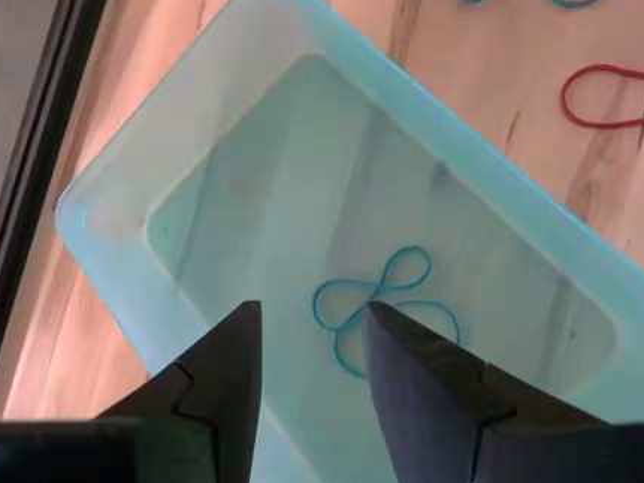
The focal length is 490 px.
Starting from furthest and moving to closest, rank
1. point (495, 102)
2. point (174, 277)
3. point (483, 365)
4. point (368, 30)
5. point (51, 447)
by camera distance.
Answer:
point (174, 277) > point (368, 30) > point (495, 102) > point (483, 365) > point (51, 447)

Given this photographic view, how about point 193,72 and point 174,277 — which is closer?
point 193,72

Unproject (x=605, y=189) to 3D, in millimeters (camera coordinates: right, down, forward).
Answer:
(134, -25, 244)

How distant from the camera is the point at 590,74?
0.825ft

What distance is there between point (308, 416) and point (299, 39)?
8.80 inches

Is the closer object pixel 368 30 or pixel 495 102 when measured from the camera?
pixel 495 102

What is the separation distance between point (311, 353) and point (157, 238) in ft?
0.422

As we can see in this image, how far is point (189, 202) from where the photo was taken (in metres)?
0.311

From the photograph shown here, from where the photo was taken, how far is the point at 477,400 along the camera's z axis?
66mm

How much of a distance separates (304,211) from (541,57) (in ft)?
0.484

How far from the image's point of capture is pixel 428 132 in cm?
27.0

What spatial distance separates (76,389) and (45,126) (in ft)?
0.632

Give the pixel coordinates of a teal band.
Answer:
(381, 284)

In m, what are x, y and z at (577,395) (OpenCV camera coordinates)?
(0.118, 0.071, 0.238)

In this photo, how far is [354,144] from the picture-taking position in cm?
28.2

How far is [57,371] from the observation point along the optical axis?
32.9 cm

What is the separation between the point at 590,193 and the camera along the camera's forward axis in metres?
0.246

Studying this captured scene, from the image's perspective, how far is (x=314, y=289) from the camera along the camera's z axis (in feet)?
0.917
